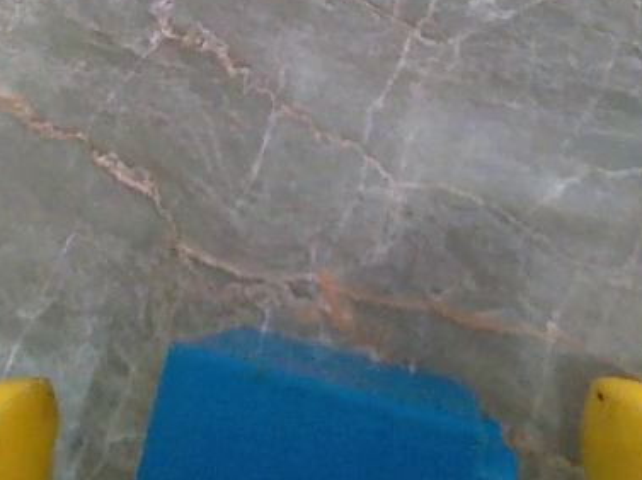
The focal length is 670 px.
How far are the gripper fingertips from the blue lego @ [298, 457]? From the fingertips, the distance to the blue lego @ [298, 457] comes to 1.8 centimetres.
